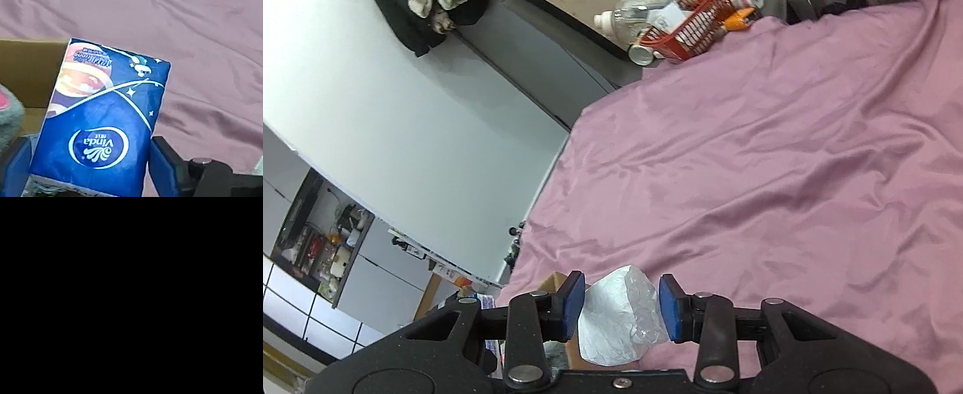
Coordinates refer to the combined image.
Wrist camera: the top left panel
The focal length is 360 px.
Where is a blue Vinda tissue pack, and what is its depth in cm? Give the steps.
Location: (102, 123)
Opposite edges: (83, 194), (115, 48)
Apparent span = sqrt((115 - 83)**2 + (194 - 48)**2) = 149 px
True span ~ 6.4 cm
Depth = focal length * true span / apparent span = 360 * 6.4 / 149 = 15.5 cm
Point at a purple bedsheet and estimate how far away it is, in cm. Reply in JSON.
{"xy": [191, 27], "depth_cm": 46.3}
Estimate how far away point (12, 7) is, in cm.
42.9
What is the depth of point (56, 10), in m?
0.444
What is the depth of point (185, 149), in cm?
34.3
